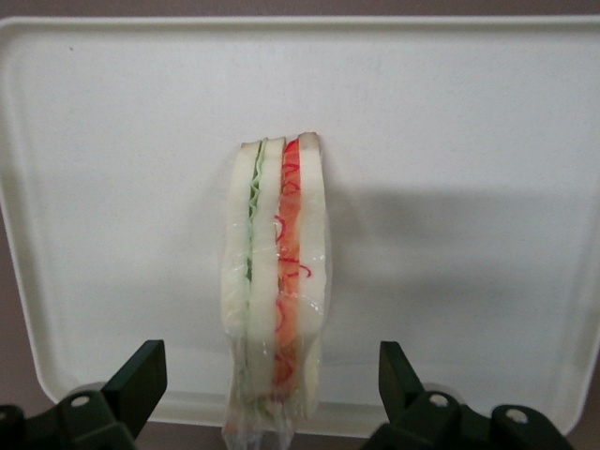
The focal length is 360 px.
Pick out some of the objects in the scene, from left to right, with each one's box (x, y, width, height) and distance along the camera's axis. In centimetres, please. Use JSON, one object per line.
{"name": "white tray", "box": [0, 18, 600, 418], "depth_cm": 21.2}
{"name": "wrapped sandwich", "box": [221, 133, 108, 317], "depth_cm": 16.1}

